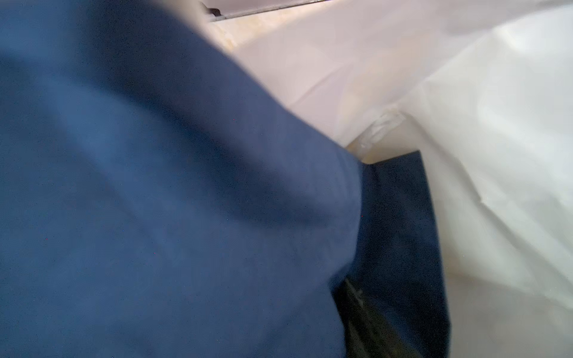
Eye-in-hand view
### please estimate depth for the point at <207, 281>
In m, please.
0.068m.

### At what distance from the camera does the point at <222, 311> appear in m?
0.065m.

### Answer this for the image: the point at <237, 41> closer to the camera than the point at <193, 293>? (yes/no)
No.

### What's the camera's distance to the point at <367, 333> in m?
0.063m.

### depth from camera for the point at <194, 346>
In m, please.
0.059m.

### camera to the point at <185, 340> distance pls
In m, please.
0.060m.

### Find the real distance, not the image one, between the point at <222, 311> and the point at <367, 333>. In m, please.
0.046m.

